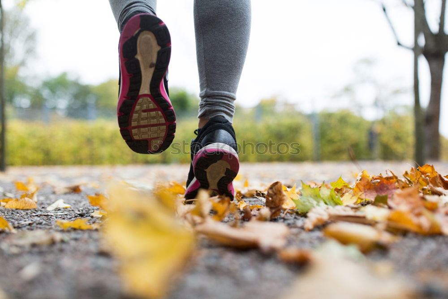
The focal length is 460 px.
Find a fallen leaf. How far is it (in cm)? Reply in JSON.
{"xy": [345, 280], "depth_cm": 41.4}
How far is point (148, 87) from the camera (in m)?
0.703
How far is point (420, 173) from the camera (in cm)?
77.0
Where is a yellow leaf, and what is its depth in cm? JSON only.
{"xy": [145, 240], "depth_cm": 41.6}
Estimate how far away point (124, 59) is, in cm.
68.9
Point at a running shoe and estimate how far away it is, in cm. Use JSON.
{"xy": [145, 85], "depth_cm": 70.1}
